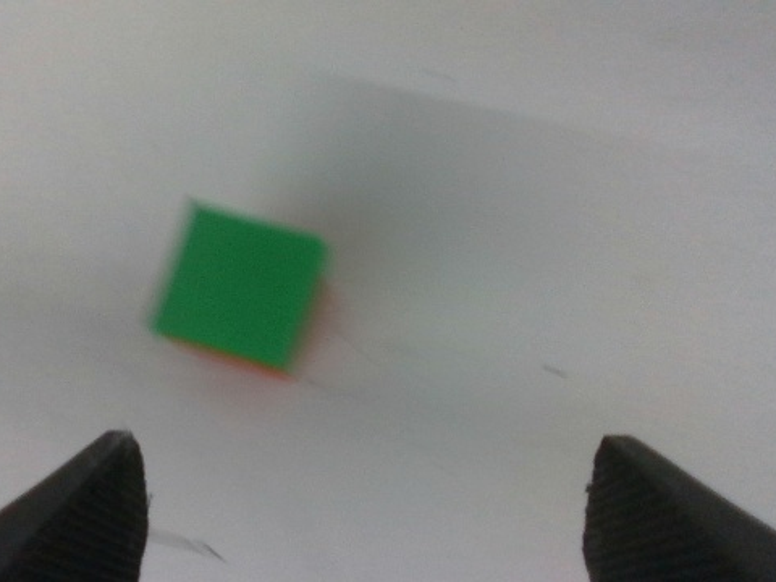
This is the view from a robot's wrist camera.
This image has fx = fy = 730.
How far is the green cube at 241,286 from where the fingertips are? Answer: 0.147 m
